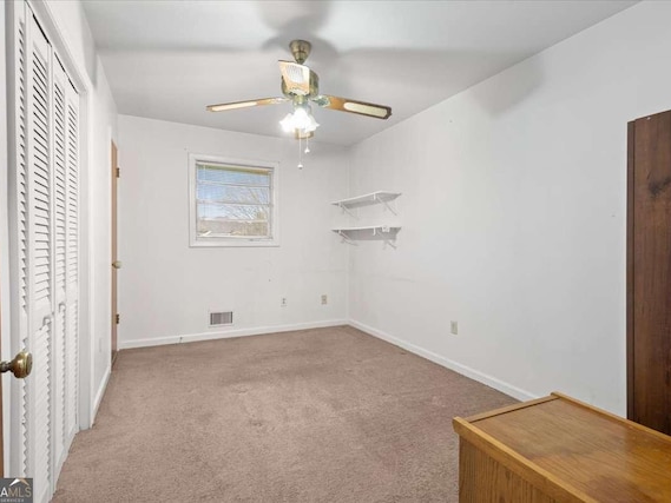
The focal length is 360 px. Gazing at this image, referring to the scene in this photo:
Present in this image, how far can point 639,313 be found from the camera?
128 cm

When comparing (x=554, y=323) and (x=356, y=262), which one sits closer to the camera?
(x=554, y=323)

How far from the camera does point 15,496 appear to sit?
789 mm

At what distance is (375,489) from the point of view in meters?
1.65

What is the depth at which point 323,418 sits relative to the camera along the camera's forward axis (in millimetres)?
2316

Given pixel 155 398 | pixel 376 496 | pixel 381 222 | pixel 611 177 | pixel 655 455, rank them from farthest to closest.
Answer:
1. pixel 381 222
2. pixel 155 398
3. pixel 611 177
4. pixel 376 496
5. pixel 655 455

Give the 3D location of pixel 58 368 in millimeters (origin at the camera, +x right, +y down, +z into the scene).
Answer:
(-1309, 552, 1676)

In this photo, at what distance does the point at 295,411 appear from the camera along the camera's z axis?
2410mm

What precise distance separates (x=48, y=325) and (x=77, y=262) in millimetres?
623

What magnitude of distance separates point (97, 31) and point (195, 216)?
2.09 metres

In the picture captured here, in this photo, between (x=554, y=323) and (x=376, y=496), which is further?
(x=554, y=323)

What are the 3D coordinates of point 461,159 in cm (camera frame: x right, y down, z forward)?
(111, -81, 312)

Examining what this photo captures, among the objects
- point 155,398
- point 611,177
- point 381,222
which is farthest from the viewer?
point 381,222

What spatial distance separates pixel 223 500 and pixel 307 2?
255 centimetres

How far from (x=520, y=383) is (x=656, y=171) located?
1887 millimetres

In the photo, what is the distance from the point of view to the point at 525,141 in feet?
8.46

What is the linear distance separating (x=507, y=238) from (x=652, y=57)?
4.25 feet

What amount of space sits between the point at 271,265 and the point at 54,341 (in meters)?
2.92

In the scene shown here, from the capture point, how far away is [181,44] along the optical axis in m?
2.39

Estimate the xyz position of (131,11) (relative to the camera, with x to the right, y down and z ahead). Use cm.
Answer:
(-119, -140, 206)

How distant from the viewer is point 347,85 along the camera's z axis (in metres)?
3.03

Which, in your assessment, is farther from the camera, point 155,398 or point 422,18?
point 155,398

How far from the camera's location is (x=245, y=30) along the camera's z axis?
7.31ft
